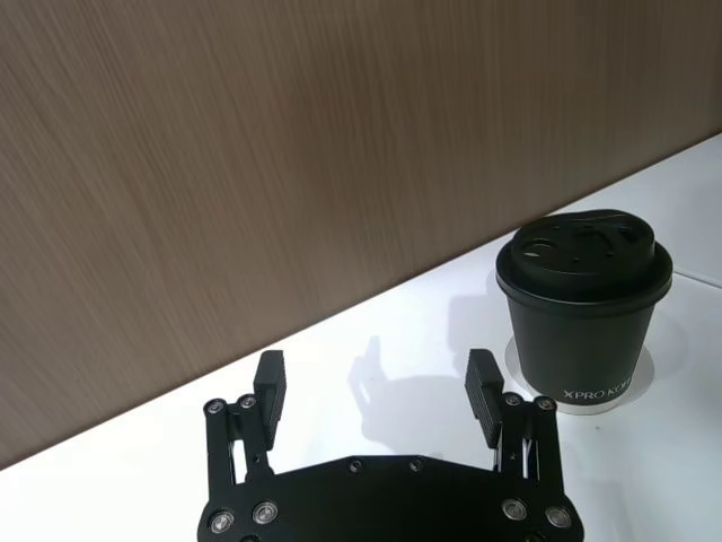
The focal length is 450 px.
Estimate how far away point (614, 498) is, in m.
0.216
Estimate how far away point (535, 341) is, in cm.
25.1
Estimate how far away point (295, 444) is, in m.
0.295
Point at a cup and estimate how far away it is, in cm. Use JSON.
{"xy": [584, 304], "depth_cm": 21.1}
